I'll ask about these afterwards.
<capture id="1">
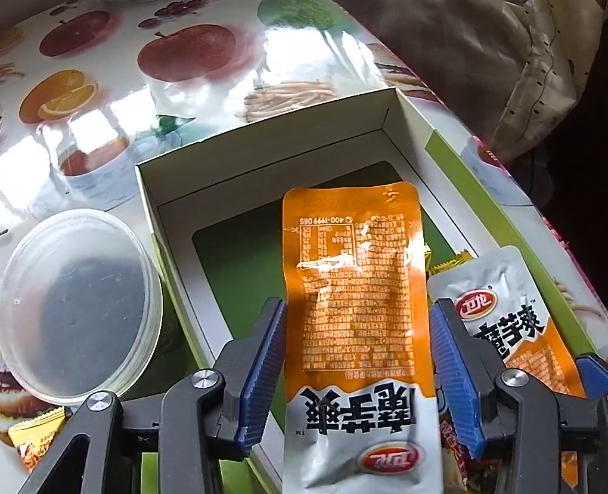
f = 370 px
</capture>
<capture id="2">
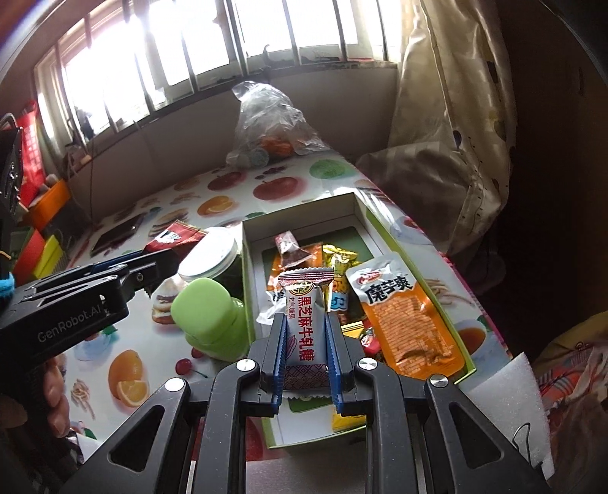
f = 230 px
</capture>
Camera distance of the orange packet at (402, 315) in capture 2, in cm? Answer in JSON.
{"estimate_cm": 16.1}
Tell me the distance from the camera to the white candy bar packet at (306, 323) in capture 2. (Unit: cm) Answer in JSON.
{"estimate_cm": 11.1}
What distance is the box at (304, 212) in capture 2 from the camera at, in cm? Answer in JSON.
{"estimate_cm": 28.9}
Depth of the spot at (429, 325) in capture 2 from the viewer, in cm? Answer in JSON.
{"estimate_cm": 15.0}
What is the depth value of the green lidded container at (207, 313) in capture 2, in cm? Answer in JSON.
{"estimate_cm": 15.8}
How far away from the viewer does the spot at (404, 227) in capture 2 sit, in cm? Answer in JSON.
{"estimate_cm": 27.3}
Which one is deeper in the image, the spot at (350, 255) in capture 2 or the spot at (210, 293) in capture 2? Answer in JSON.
{"estimate": "spot at (350, 255) in capture 2"}
